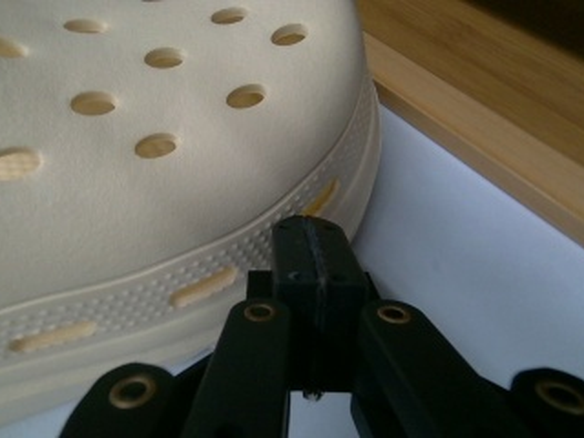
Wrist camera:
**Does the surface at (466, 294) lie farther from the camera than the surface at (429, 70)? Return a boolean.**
False

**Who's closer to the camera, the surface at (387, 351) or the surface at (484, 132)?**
Between the surface at (387, 351) and the surface at (484, 132), the lens is nearest to the surface at (387, 351).

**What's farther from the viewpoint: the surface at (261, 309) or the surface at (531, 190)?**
Depth comparison of the surface at (261, 309) and the surface at (531, 190): the farther is the surface at (531, 190).

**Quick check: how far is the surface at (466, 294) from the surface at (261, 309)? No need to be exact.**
Measured in 3D, the distance from the surface at (466, 294) to the surface at (261, 309) is 3 inches.

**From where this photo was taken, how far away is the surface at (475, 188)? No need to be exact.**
From the viewpoint of this photo, the surface at (475, 188) is 6 inches away.

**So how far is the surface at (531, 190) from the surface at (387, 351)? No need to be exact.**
From the surface at (531, 190) to the surface at (387, 351) it is 4 inches.

